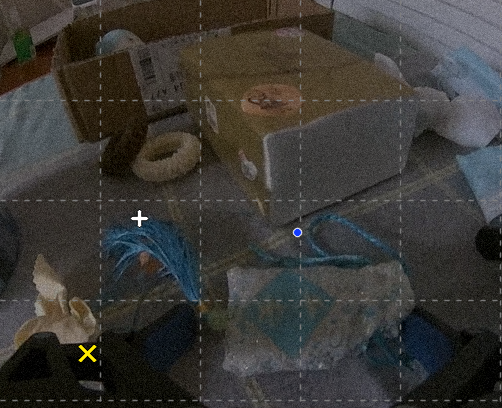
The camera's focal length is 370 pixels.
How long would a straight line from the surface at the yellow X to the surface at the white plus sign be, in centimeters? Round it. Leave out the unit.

13

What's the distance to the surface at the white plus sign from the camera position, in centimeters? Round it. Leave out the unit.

21

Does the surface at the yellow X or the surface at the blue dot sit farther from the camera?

surface at the blue dot

